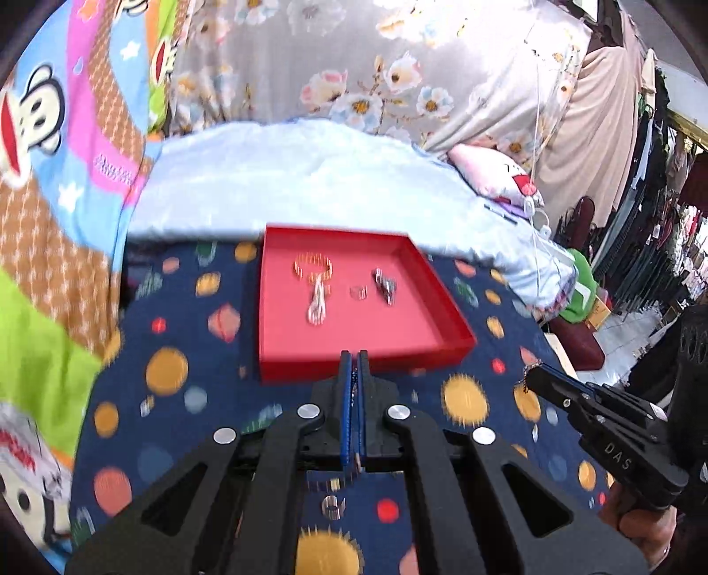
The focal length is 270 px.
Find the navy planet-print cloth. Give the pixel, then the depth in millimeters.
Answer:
(178, 319), 283 millimeters

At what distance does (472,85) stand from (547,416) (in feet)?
4.068

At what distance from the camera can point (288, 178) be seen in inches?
22.97

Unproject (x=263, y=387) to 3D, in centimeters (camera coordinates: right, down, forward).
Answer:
(-9.1, 10.1, 25.0)

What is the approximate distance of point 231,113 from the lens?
875mm

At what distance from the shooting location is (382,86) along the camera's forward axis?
2.908 ft

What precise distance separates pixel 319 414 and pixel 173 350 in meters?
0.262

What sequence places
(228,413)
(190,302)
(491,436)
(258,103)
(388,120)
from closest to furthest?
(491,436), (228,413), (190,302), (258,103), (388,120)

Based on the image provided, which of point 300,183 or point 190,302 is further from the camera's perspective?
point 300,183

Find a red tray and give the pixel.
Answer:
(283, 354)

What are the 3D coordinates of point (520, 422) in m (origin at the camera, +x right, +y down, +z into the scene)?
(0.212, 0.172, 0.268)

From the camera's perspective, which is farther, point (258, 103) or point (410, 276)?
point (258, 103)

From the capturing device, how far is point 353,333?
0.332 m

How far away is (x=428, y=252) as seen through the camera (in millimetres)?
504

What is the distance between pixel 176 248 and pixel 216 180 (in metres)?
0.200

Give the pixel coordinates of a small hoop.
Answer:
(331, 506)

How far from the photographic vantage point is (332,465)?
6.5 cm

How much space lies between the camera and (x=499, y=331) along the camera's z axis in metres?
0.395

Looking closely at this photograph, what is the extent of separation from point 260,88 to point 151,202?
2.508 feet

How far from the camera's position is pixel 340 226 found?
46.4 centimetres
